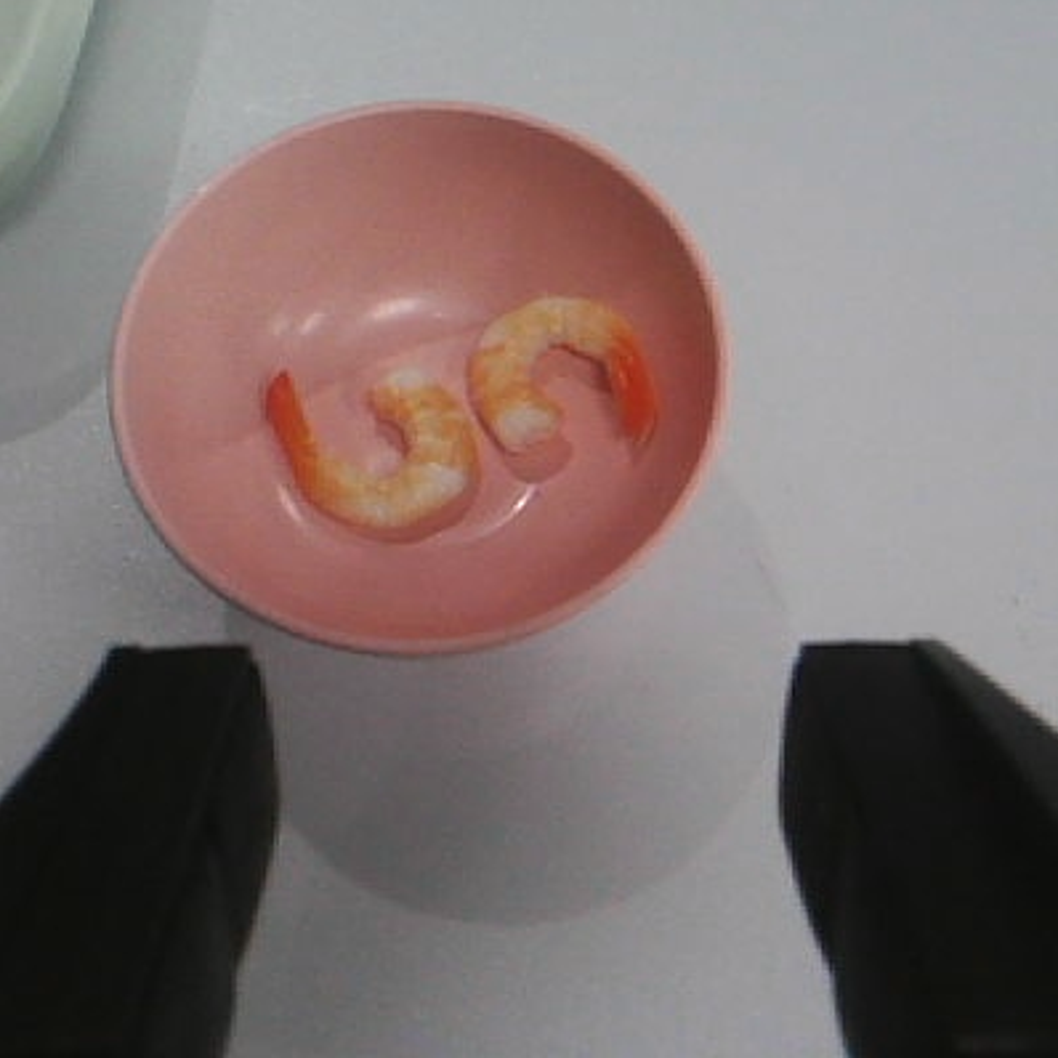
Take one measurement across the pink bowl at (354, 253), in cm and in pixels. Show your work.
True size ≈ 13.1 cm
Edges: (112, 378), (721, 378)
Size in pixels = 721 − 112 = 609 px
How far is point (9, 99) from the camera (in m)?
0.316
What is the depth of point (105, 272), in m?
0.360
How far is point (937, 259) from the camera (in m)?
0.361
